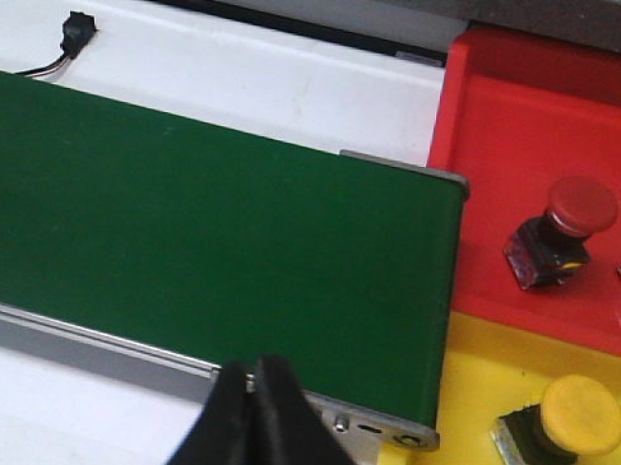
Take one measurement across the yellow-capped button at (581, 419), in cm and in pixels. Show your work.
True span ≈ 3.6 cm
Opposite edges: (568, 449), (599, 382)
Span in pixels = sqrt((599 - 568)^2 + (449 - 382)^2) = 74 px
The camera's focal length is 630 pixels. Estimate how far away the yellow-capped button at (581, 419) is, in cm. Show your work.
Distance = focal length * true span / span in pixels = 630 * 3.6 / 74 = 30.6 cm
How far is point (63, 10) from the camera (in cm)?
54.1
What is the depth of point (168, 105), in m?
0.488
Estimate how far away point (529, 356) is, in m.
0.372
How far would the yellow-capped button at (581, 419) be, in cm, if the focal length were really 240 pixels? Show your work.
Distance = focal length * true span / span in pixels = 240 * 3.6 / 74 = 11.7 cm
